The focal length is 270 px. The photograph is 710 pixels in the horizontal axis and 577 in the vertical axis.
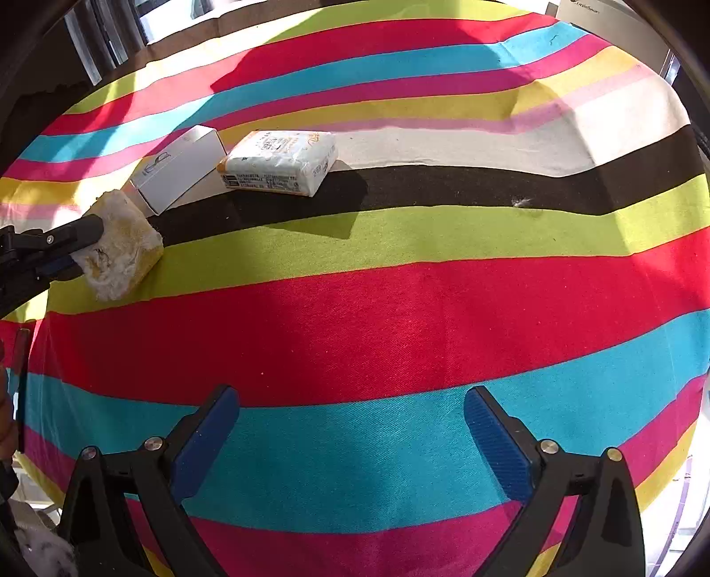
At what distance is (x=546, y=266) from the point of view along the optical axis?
14.1 cm

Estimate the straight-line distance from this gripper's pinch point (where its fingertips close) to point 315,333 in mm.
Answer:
29

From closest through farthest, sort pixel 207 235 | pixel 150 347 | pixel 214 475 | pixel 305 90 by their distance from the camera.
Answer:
pixel 214 475 < pixel 150 347 < pixel 207 235 < pixel 305 90

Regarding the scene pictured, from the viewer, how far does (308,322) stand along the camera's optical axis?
13.7cm

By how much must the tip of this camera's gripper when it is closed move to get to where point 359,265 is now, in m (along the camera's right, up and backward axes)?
(0.004, 0.058, -0.020)

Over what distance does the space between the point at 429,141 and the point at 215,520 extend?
30.5 centimetres

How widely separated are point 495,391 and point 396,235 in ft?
0.336

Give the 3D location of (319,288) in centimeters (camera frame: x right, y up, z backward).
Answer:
(-1.7, 0.9, -14.5)

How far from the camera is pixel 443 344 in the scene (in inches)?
5.02

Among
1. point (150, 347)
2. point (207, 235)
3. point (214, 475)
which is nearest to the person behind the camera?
point (214, 475)

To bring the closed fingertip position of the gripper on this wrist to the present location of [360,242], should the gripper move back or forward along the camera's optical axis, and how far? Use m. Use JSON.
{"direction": "forward", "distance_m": 0.026}

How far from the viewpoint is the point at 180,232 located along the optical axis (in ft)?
0.569

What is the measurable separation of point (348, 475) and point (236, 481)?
5.6cm

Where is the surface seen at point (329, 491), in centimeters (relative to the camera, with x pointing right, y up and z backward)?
(-0.9, -8.4, -10.3)

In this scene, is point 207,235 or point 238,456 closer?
point 238,456

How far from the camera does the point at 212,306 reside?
0.477ft

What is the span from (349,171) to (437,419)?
0.170 m

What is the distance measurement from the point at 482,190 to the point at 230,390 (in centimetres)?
19.9

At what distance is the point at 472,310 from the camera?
133mm

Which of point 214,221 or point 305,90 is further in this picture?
point 305,90

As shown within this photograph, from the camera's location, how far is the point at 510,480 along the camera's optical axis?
0.060 metres

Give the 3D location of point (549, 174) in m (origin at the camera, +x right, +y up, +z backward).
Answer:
(0.179, 0.118, -0.177)

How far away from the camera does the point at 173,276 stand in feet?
0.516

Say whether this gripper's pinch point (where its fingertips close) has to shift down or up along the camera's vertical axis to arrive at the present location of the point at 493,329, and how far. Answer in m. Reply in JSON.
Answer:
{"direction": "up", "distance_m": 0.023}

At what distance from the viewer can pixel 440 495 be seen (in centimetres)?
9.8

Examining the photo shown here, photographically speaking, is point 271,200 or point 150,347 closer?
point 150,347

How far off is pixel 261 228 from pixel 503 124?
10.38 inches
